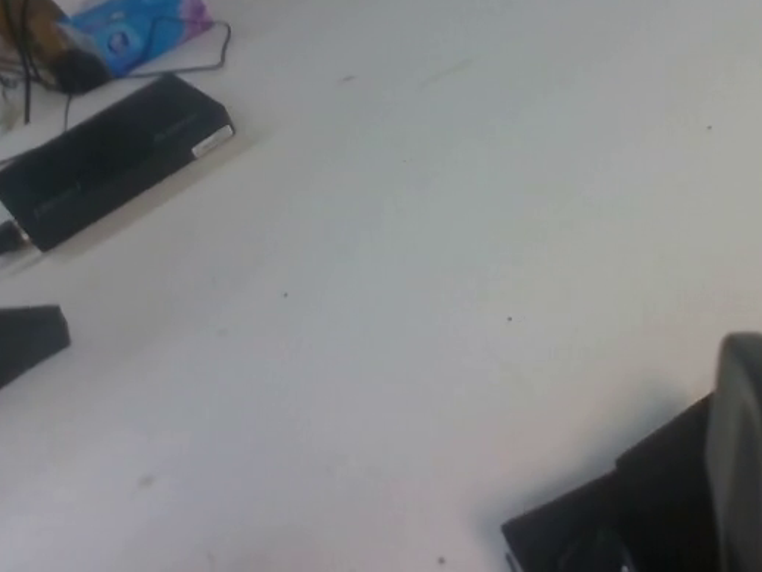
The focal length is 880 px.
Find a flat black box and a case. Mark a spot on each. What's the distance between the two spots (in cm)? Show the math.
Flat black box: pixel (112, 158), depth ≈ 75.0 cm
Case: pixel (615, 519), depth ≈ 41.7 cm
Difference in the image plane ≈ 40.8 cm
Depth difference = 75.0 − 41.7 = 33.3 cm
Total distance = √(difference in the image plane² + depth difference²) = √(40.8² + 33.3²) = 52.7 cm
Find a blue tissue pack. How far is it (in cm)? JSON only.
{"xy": [131, 21], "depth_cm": 91.2}
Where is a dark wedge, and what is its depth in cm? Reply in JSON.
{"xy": [19, 343], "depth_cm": 47.6}
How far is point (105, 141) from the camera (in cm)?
77.2
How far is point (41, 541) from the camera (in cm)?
51.8
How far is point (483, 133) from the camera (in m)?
0.700
